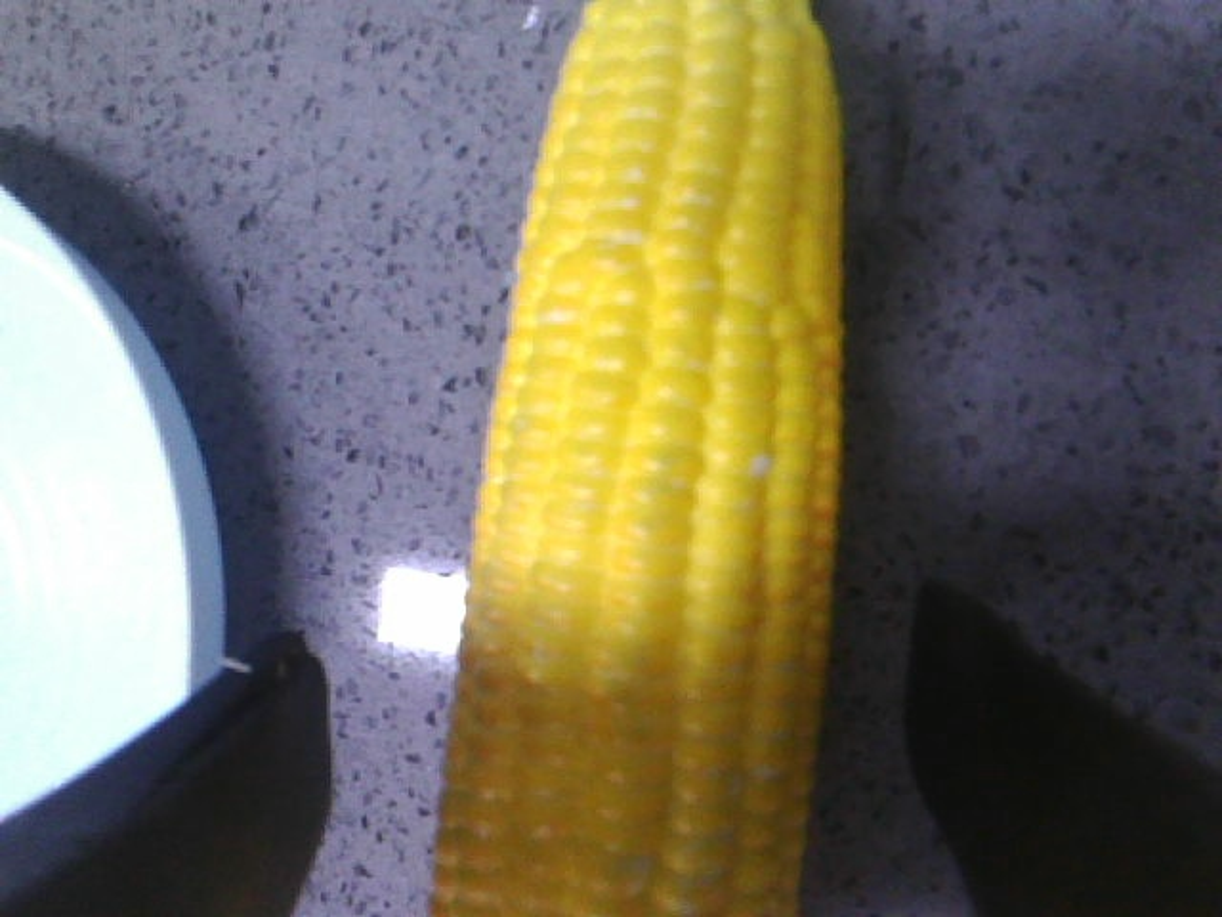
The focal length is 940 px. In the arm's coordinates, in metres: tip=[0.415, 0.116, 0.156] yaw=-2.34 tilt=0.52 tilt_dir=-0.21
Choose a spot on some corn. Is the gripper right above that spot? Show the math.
Corn: pixel (634, 730)
Going straight down, the gripper lands at: (629, 694)
Offset right in the image: about 0.005 m
Offset up in the image: about -0.001 m
Image right, in the arm's axes = (cos(yaw), sin(yaw)) = (cos(-2.34), sin(-2.34)) = (-0.696, -0.718)
Image up, in the arm's axes = (-sin(yaw), cos(yaw)) = (0.718, -0.696)
Move = offset right * image right + offset up * image up = 0.005 * (-0.696, -0.718) + (-0.001) * (0.718, -0.696) = (-0.004, -0.003) m
New position = tip + move = (0.415, 0.116) + (-0.004, -0.003) = (0.411, 0.113) m
Distance to move = sqrt((-0.004)^2 + (-0.003)^2) = 0.005 m
Lined up (within 0.02 m)? 0.005 < 0.02, so yes
